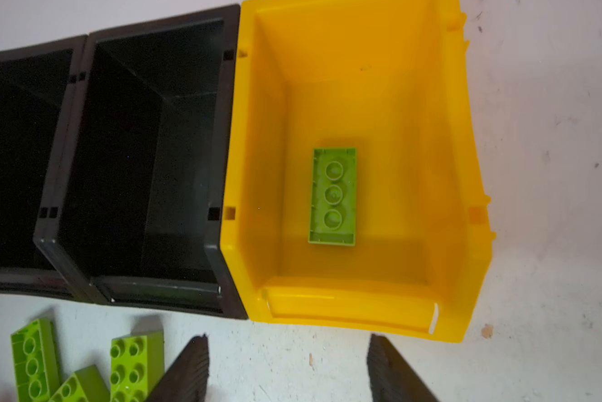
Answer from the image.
Comparing the green lego at pixel [333, 195] with the black container at pixel [127, 229], which one lies farther from the fingertips of the gripper?
=> The black container.
With the green brick at pixel [34, 352] as the goal, is the required motion of the green lego at pixel [333, 195] to the left or to the right in the image?
=> Left.
Given a maximum fingertip travel of 310 mm, is the yellow container at pixel [351, 66] out of reach of the gripper?
=> No.
Down or up in the picture: which way must the green brick at pixel [34, 352] go to end up at the black container at pixel [127, 229]?
=> Up.
Does moving the gripper forward 50 mm result in the fingertips passing the green brick at pixel [34, 352]?
=> No.
